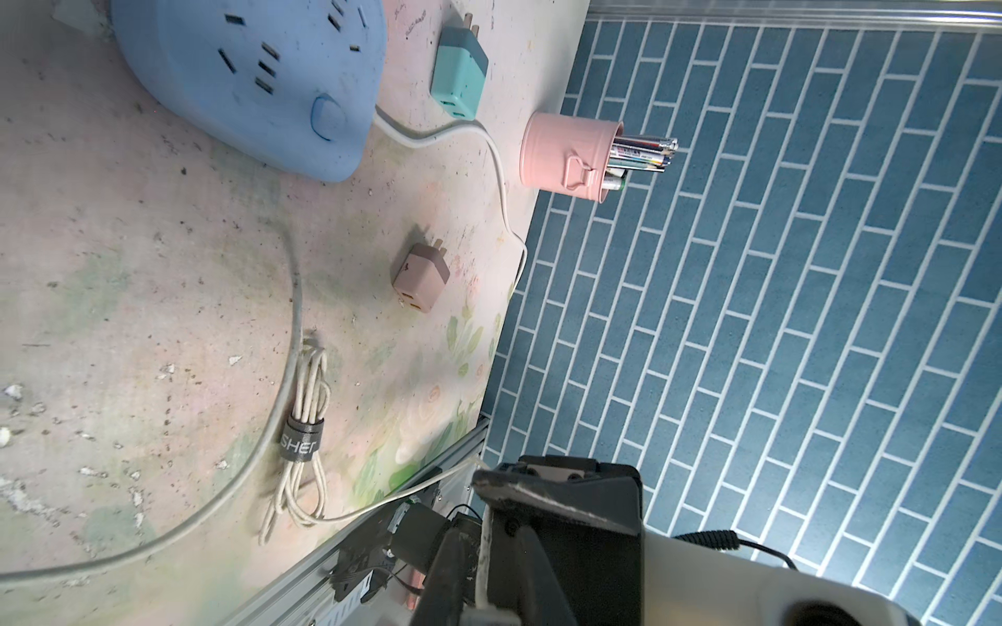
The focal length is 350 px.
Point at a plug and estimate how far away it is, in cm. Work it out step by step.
Pixel: (461, 59)
Opposite edges: (435, 61), (487, 69)
Size in the image = √((487 − 435)² + (69 − 61)²) = 53 px
Real size ≈ 4.3 cm
Depth = focal length × real size / size in the image = 350 × 4.3 / 53 = 28.4 cm
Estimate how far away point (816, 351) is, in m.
0.524
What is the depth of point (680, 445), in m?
0.605
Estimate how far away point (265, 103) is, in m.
0.144
